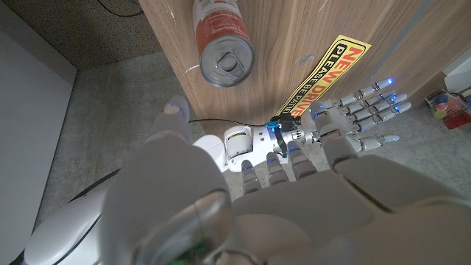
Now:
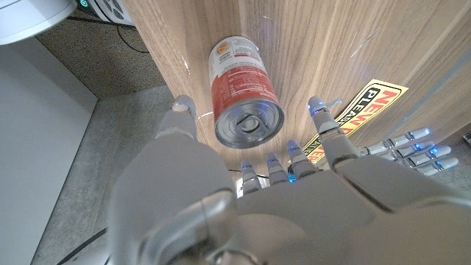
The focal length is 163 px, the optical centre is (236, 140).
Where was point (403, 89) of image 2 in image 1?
[367, 46]
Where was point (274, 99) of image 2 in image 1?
[246, 38]
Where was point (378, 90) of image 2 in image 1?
[345, 47]
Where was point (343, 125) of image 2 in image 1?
[317, 82]
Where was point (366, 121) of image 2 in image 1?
[337, 78]
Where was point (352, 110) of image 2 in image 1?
[323, 67]
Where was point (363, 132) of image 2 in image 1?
[336, 89]
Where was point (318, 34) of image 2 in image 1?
out of view
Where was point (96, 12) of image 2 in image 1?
out of view
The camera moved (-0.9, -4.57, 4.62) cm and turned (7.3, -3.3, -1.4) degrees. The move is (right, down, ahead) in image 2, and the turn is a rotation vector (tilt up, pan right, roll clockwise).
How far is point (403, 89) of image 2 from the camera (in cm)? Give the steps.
In image 1: (367, 46)
Lens distortion: small, but non-square pixels can throw off triangulation
Depth ≈ 30.5 cm
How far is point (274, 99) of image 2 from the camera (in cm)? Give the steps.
In image 1: (246, 38)
Lens distortion: small, but non-square pixels can throw off triangulation
Depth ≈ 13.8 cm
